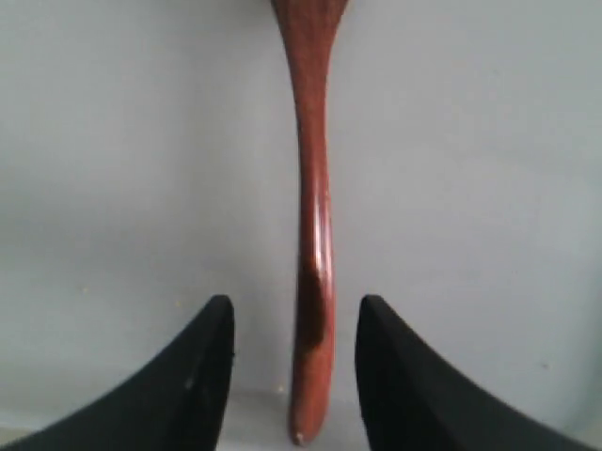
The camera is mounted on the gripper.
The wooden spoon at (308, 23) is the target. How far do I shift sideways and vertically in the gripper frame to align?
right: 0.3cm, up: 7.5cm
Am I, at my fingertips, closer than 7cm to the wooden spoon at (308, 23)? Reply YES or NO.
NO
